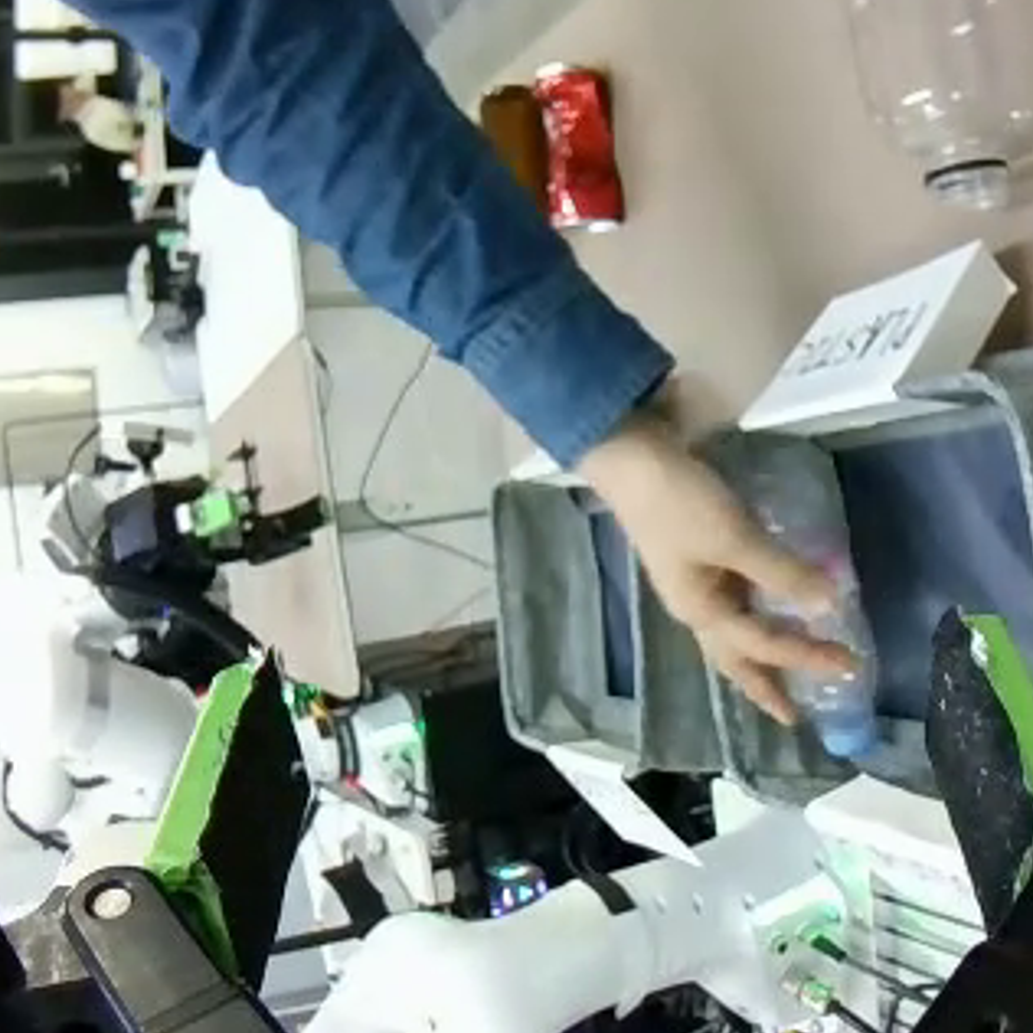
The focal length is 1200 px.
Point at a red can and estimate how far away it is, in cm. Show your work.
Location: (573, 93)
Endpoints: (570, 67), (589, 230)
Span in pixels = √((589 - 570)² + (230 - 67)²) = 164 px
Real span ≈ 12.9 cm
Distance = focal length · real span / span in pixels = 1200 · 12.9 / 164 = 94.4 cm
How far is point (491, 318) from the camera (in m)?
0.584
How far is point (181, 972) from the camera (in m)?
0.088
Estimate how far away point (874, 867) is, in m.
0.879
